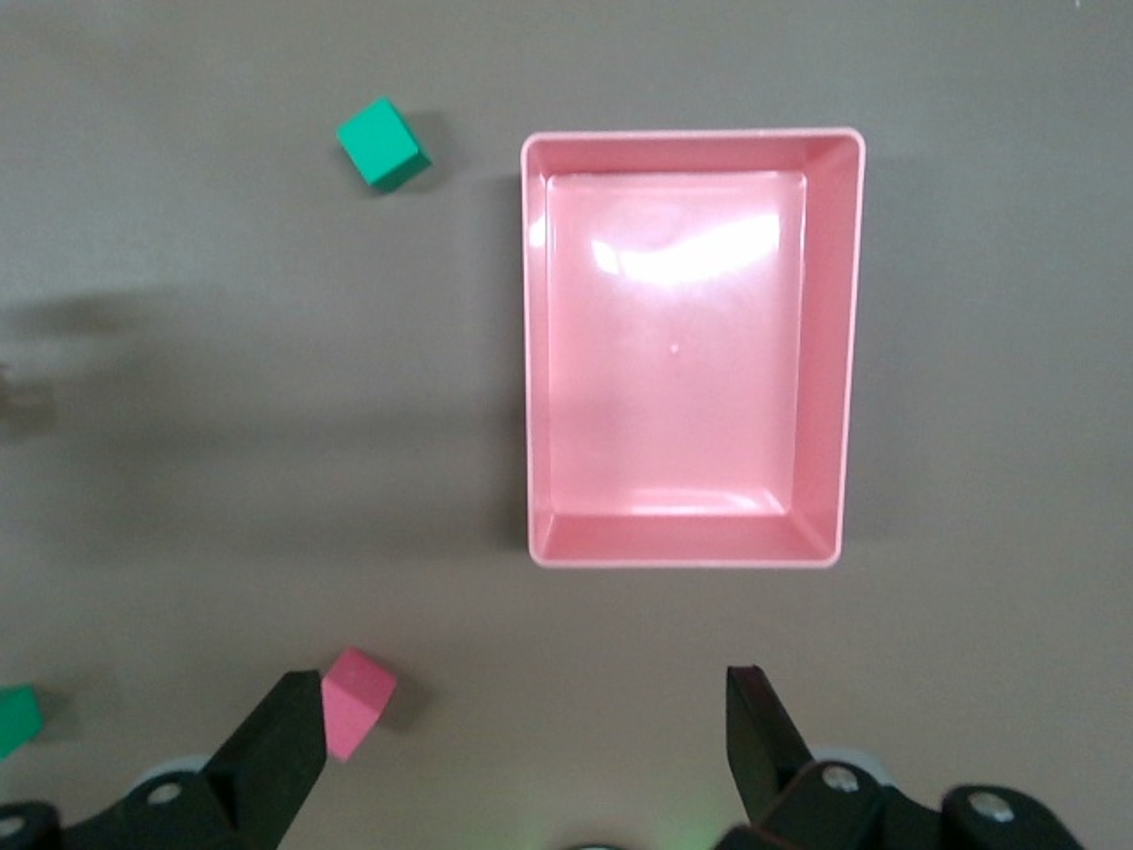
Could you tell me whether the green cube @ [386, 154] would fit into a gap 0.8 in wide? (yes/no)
No
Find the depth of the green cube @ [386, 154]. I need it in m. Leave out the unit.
0.531
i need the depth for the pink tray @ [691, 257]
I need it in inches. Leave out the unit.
22.9
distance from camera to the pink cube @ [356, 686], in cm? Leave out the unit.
62.6
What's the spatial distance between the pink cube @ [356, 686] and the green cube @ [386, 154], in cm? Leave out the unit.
46.3
